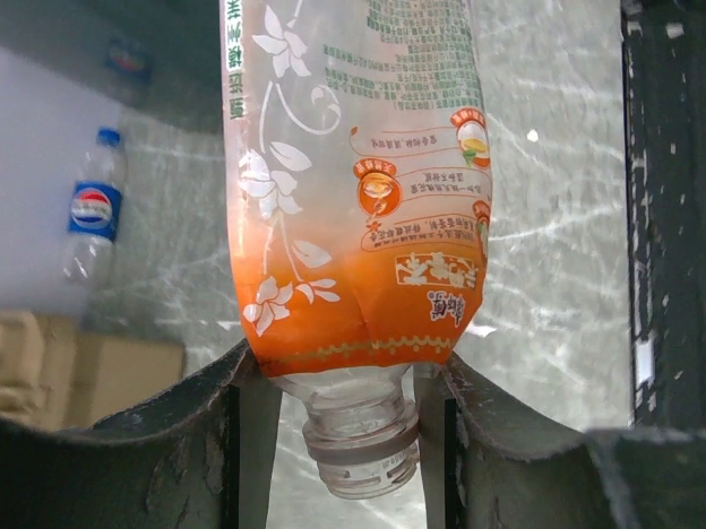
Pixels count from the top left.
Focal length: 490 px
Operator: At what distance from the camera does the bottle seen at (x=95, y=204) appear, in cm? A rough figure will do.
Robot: about 67 cm
